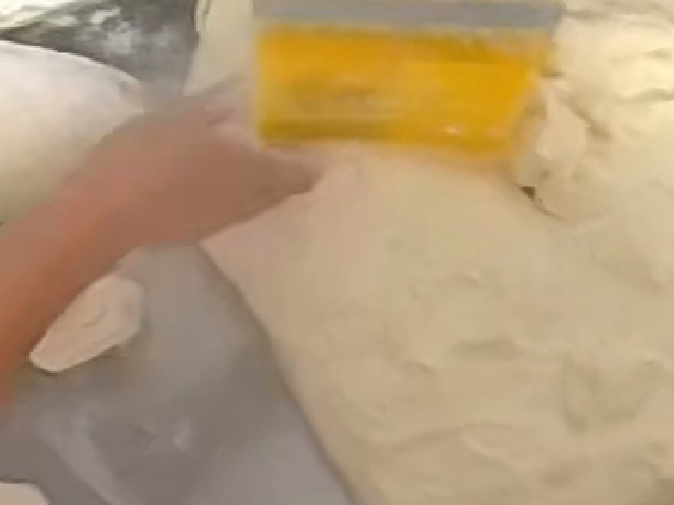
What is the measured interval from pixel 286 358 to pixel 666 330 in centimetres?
22.0

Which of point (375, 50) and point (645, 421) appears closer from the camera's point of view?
point (645, 421)

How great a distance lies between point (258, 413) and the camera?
72.6cm

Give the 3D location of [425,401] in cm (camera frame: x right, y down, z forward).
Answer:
(4.9, 8.1, 64.2)

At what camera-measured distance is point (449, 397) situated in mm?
639

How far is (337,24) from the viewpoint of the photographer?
72.3cm

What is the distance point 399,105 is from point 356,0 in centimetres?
11.7

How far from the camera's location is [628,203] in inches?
25.85

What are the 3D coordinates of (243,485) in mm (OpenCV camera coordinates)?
(-52, 135, 700)

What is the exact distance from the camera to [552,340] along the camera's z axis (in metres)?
0.640

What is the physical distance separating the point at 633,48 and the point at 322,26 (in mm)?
196

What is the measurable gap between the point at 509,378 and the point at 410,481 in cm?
7.9

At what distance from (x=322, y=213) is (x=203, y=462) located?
17.0 centimetres

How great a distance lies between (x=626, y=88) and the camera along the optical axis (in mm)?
704

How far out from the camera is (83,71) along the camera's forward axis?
0.796 m

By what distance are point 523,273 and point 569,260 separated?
0.028 m

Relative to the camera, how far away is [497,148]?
67.4cm

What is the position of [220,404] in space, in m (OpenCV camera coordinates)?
(-0.069, 0.092, 0.736)

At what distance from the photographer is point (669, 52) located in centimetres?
70.3
